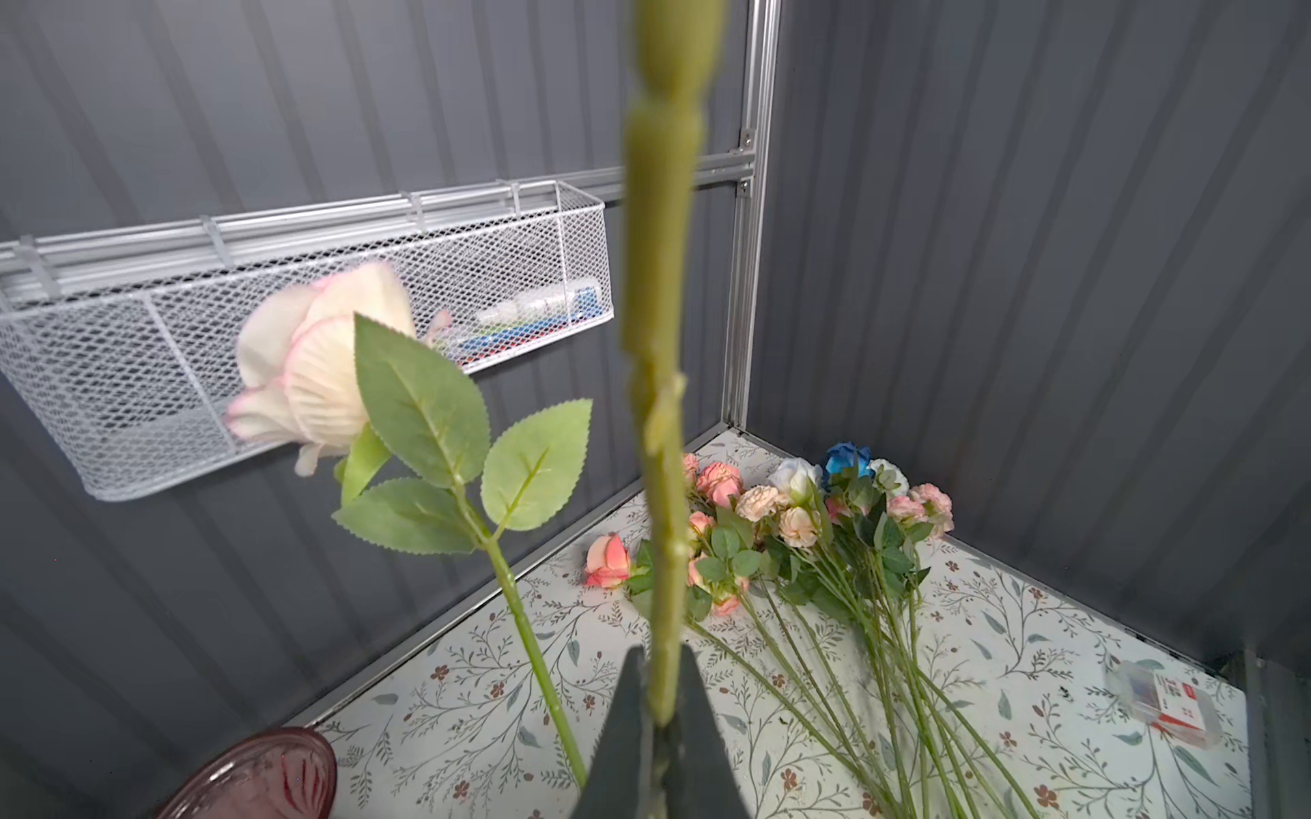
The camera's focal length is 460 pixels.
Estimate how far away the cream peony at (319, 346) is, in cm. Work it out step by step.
Physical span ≈ 7.6 cm
Opposite edges: (267, 442), (365, 263)
Span in pixels = sqrt((365 - 267)^2 + (442 - 263)^2) = 204 px
Distance = focal length * physical span / span in pixels = 460 * 7.6 / 204 = 17.1 cm
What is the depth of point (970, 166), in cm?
54.7
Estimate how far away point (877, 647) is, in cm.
52.2
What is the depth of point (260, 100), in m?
0.34
